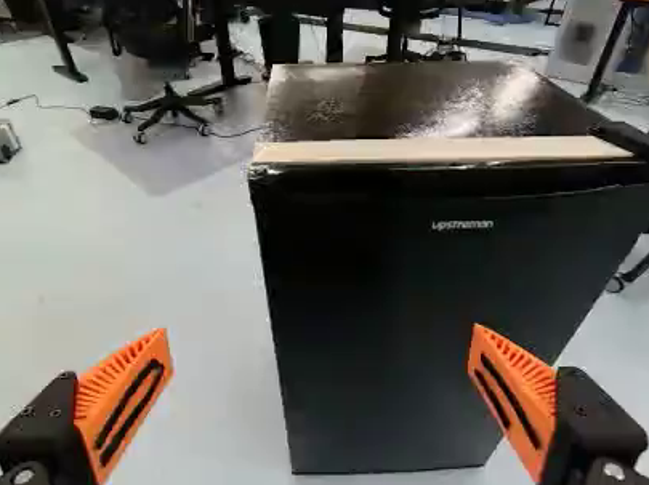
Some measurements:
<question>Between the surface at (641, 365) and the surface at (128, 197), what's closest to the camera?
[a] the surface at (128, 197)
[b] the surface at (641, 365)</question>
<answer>b</answer>
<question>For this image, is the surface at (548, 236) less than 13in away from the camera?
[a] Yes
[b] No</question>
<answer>b</answer>
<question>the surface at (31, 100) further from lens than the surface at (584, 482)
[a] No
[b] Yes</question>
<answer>b</answer>
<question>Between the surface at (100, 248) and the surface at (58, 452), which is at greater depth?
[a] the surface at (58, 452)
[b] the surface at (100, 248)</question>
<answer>b</answer>
